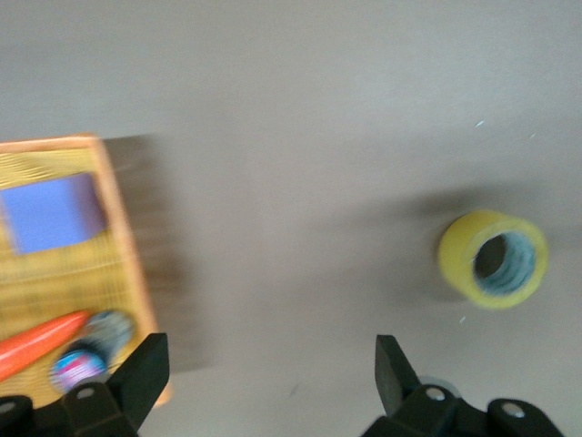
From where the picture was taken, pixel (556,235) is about 45 centimetres away.
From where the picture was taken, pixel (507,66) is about 40 centimetres away.
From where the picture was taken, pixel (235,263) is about 41 centimetres away.
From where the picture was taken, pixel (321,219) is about 42 centimetres away.
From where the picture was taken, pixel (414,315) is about 46 centimetres away.
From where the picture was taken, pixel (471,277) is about 40 centimetres away.
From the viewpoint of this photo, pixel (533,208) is 44 centimetres away.
